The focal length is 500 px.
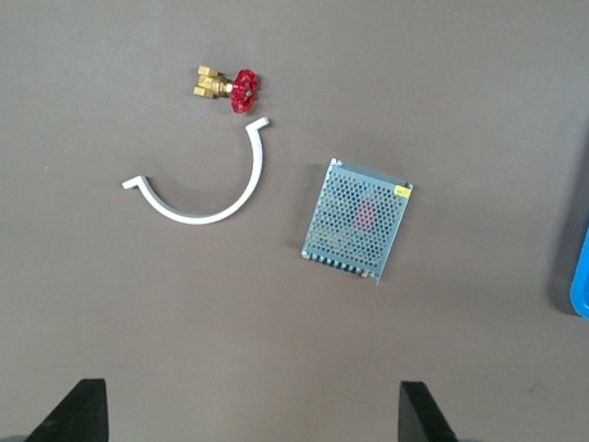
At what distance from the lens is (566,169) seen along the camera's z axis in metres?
0.606

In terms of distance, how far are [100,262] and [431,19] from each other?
1.703ft

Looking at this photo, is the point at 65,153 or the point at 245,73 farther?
the point at 65,153

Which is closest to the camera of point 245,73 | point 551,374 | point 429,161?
point 245,73

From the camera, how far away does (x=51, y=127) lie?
0.630 meters

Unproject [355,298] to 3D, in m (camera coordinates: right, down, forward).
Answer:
(0.080, 0.101, 0.649)

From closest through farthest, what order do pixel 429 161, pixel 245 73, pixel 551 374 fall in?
pixel 245 73
pixel 429 161
pixel 551 374

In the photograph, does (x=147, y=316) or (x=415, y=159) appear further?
(x=147, y=316)

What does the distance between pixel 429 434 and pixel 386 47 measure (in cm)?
54.5

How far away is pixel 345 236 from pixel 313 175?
0.088m

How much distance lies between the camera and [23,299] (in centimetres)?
67.3

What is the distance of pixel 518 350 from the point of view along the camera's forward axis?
2.132ft

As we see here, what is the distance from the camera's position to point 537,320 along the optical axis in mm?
641

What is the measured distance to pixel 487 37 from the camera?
584mm

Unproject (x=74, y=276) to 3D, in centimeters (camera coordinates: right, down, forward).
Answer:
(-29.9, 7.5, 66.4)

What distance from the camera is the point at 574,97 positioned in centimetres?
59.1

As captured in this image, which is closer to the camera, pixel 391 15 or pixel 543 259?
pixel 391 15

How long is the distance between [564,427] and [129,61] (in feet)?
2.432

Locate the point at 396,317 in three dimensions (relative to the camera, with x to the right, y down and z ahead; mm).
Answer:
(133, 126, 650)

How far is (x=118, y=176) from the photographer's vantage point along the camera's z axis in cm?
63.7

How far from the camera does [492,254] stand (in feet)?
2.065

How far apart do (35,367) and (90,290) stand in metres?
0.147
